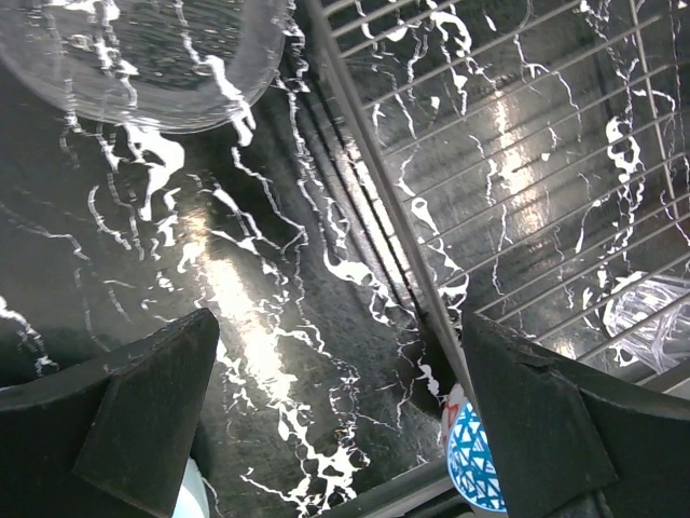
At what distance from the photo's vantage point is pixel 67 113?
22.9cm

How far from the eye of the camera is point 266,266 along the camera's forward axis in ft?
0.891

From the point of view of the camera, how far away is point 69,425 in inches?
2.69

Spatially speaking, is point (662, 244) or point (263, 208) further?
point (662, 244)

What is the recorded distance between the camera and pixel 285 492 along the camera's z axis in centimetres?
31.6

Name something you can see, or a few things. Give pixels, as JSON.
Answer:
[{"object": "clear glass plate", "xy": [140, 54]}]

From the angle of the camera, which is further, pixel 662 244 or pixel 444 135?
pixel 662 244

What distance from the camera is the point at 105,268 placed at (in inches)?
9.93

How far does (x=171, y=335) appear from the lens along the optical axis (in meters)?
0.113

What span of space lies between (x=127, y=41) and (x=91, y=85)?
0.031 m

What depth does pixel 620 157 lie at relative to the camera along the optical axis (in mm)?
304

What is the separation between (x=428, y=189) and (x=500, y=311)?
0.364 feet

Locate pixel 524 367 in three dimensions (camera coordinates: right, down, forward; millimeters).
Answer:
(42, 24, 98)

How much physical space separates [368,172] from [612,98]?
0.183 m

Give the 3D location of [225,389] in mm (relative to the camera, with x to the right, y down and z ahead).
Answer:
(-82, 86, 286)

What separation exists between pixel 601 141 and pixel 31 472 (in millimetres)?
349

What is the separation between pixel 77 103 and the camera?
0.228 m

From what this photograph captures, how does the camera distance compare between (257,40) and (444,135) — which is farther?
(444,135)
